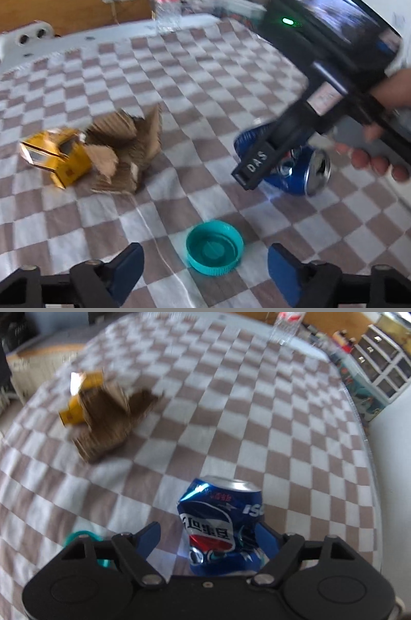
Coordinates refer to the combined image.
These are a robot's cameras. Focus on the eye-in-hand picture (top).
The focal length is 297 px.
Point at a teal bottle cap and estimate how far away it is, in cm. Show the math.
Position in the image: (214, 247)
Opposite edges: (185, 248), (244, 248)
Apparent size = 244 - 185 = 59 px
Physical size: about 5.0 cm
Distance from the camera = focal length * physical size / apparent size = 297 * 5.0 / 59 = 25.2 cm
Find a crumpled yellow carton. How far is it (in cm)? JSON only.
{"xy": [60, 160], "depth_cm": 30.1}
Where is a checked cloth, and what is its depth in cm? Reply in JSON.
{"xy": [111, 209], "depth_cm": 28.6}
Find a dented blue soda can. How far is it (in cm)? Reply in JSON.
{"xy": [289, 168], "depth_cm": 28.9}
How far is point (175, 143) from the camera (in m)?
0.366
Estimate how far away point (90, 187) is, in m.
0.305
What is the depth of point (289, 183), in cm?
29.4
